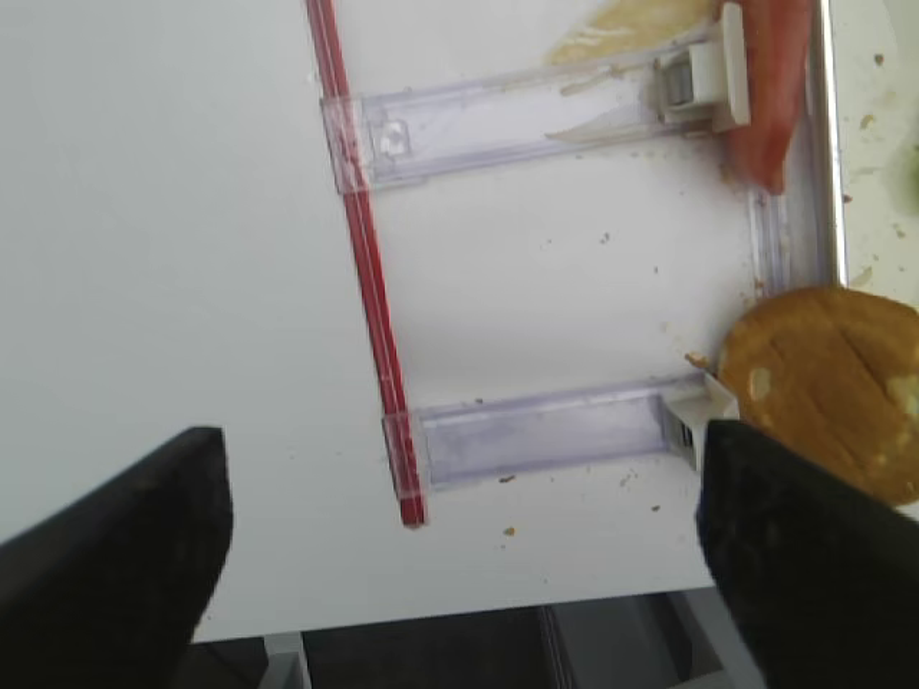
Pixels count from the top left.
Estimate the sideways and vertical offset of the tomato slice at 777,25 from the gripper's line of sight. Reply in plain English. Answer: Move the gripper 102 millimetres to the right and 72 millimetres up.
